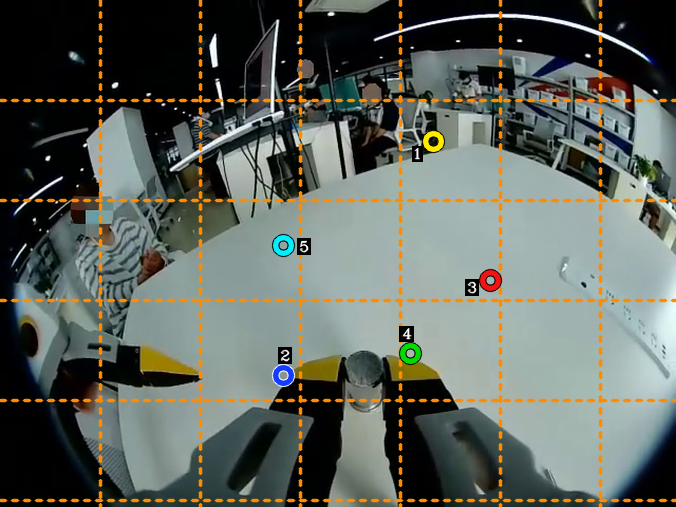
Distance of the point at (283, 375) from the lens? 6.3 inches.
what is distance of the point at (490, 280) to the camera 8.0 inches.
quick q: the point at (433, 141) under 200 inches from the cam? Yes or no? Yes.
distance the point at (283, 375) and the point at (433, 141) 139.3 inches.
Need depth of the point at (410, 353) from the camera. 6.4 inches.
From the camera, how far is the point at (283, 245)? 12.0 inches.
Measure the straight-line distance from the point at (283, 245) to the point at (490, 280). 10.5 inches.
